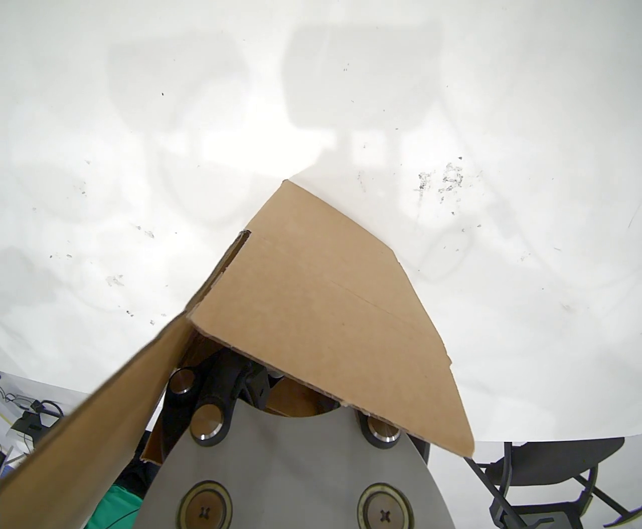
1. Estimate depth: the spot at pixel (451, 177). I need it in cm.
13.5
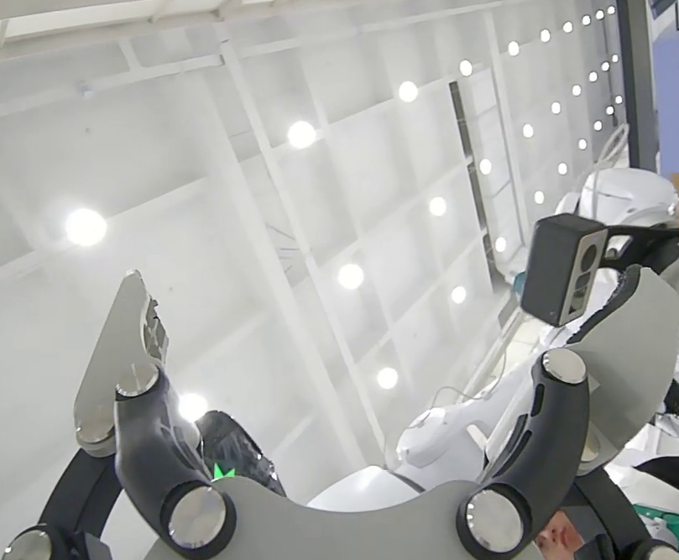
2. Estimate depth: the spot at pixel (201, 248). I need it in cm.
326.2
